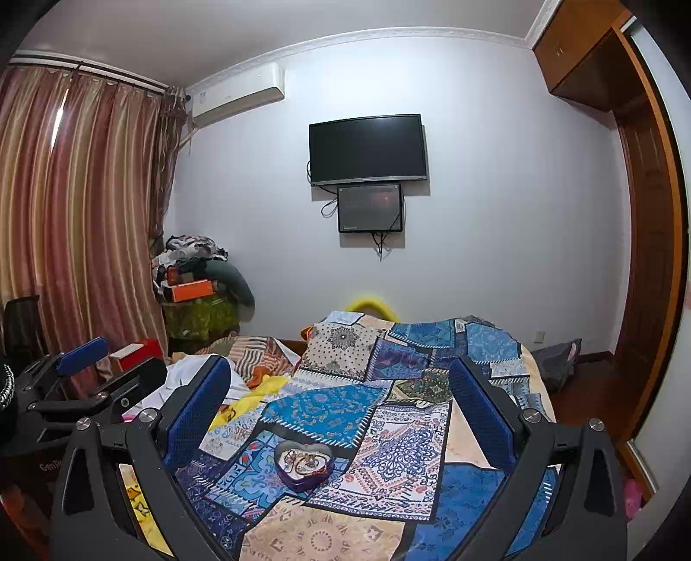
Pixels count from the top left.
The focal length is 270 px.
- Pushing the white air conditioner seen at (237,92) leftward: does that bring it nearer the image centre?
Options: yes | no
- no
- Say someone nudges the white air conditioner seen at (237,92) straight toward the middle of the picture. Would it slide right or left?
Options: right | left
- right
